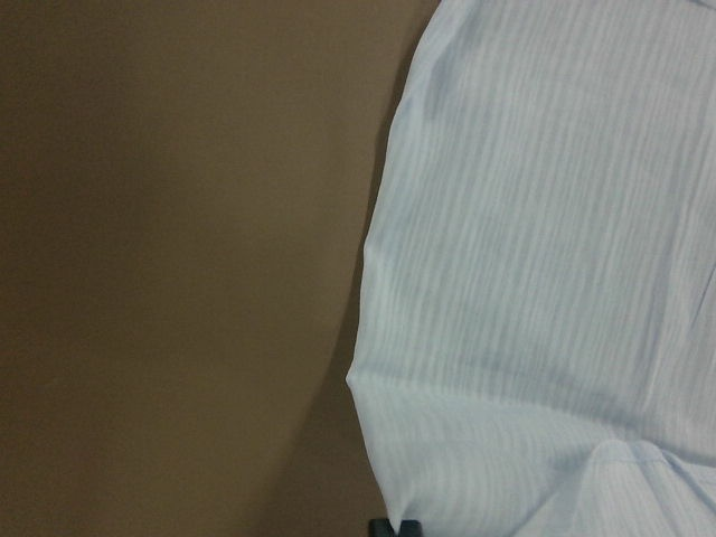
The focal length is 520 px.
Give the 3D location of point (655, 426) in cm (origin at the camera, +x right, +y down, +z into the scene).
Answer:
(14.0, 7.3, 24.6)

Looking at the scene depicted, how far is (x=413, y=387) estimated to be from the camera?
23.5 centimetres

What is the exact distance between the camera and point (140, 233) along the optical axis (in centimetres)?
22.6

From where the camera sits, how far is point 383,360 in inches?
9.26

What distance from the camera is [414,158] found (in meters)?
0.234

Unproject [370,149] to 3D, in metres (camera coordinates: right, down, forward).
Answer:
(0.006, -0.055, 0.233)

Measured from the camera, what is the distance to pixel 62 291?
22.4cm

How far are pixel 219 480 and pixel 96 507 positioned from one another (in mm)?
54

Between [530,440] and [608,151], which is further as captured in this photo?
[608,151]

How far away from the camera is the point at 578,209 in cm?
24.2

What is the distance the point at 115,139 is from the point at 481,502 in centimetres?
20.6

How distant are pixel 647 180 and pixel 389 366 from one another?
14.9 centimetres

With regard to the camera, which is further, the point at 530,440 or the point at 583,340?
the point at 583,340

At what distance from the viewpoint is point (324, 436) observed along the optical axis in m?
0.235

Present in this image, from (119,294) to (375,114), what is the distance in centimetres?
13.8

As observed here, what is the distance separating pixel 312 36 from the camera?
23.0cm

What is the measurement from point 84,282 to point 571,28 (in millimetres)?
247

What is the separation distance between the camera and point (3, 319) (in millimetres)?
223

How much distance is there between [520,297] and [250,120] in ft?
0.478

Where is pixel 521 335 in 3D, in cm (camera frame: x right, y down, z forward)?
(7.5, 2.9, 24.0)
